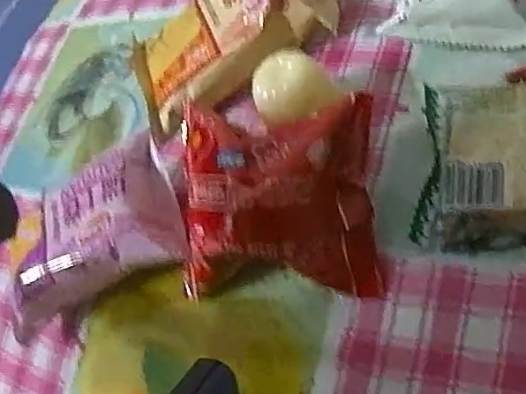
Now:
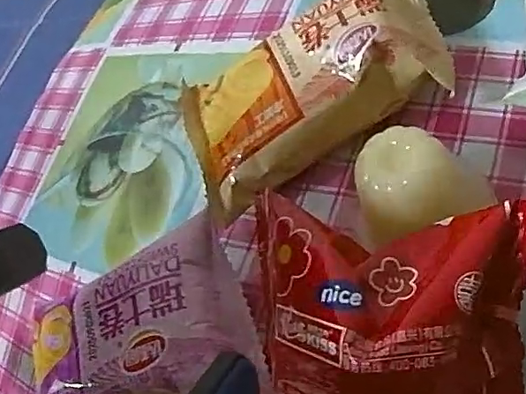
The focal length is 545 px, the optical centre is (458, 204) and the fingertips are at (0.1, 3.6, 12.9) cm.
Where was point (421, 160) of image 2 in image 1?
[297, 72]
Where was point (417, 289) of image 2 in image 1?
[283, 154]
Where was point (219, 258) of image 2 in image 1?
[156, 163]
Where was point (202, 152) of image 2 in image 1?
[147, 91]
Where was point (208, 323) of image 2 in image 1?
[144, 204]
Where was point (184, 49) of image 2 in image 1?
[136, 17]
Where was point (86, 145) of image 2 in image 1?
[55, 100]
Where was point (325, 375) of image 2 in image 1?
[218, 219]
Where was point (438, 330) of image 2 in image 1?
[295, 179]
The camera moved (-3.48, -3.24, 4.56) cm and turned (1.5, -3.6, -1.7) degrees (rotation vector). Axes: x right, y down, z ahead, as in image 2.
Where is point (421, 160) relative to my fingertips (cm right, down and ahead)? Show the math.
Same point in image 1: (297, 72)
Lens distortion: too large to triangulate
Estimated depth: about 14.6 cm
Right of the camera = (x - centre x) * depth / focal length = (421 - 458) * 14.6 / 545 = -1.0 cm
Down from the camera = (y - centre y) * depth / focal length = (160 - 204) * 14.6 / 545 = -1.2 cm
Offset = (right, down, depth) - fingertips = (-1.0, -1.2, 14.6) - (0.1, 3.6, 12.9) = (-1.1, -4.8, 1.7) cm
If I closed now, would that point be between the fingertips? no
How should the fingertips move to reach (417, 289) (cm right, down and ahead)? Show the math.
Same point in image 1: (283, 154)
Lens distortion: small
Corrected for the turn = (283, 154) rotated by (-1.5, 3.6, 1.7) degrees = (322, 165)
Parallax in y = 165 - 289 = -124 px
Pixels from centre = 165 - 204 = -39 px
Depth = (focal length * move down - pixels from centre * move ahead) / parallax = (545 * (-3.24) - (-39) * 4.56) / (-124) = (-1765.8 - (-177.84)) / (-124) = -1587.96 / (-124) = 12.8 cm
Right of the camera = (x - centre x) * depth / focal length = (417 - 458) * 12.8 / 545 = -1.0 cm
Down from the camera = (y - centre y) * depth / focal length = (289 - 204) * 12.8 / 545 = 2.0 cm
Offset = (right, down, depth) - fingertips = (-1.0, 2.0, 12.8) - (0.1, 3.6, 12.9) = (-1.1, -1.6, -0.1) cm
If I closed now, would that point be between the fingertips? maybe
